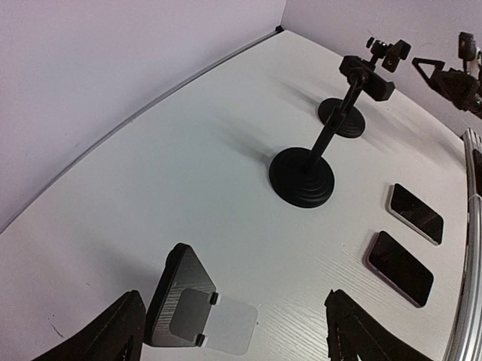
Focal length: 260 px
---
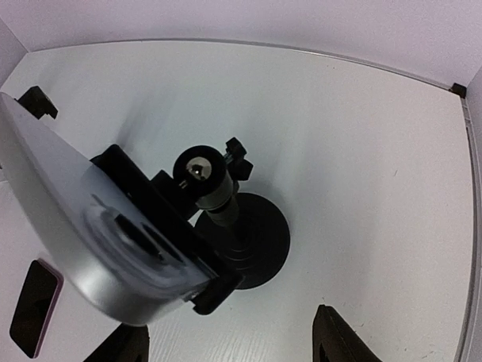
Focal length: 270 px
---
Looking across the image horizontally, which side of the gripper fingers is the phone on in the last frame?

left

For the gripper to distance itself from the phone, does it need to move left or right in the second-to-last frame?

left

